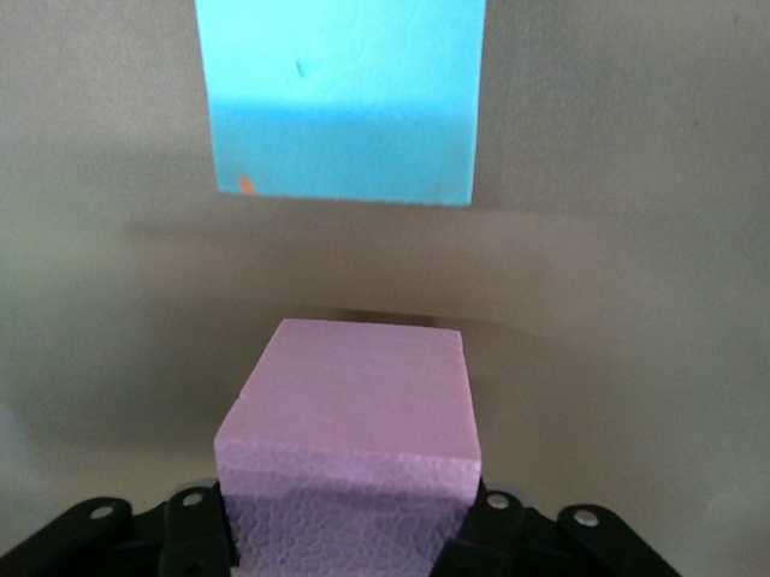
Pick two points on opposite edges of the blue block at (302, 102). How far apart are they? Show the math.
Real span: about 5.8 cm
Edges: (208, 102), (478, 102)
Apparent span = 478 - 208 = 270 px
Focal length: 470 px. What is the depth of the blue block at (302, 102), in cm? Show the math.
Depth = focal length * real span / apparent span = 470 * 5.8 / 270 = 10.1 cm
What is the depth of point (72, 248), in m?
0.191
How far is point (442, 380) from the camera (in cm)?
12.4
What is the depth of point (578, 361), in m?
0.183
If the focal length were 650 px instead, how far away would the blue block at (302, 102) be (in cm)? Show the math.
Depth = focal length * real span / apparent span = 650 * 5.8 / 270 = 14.0 cm
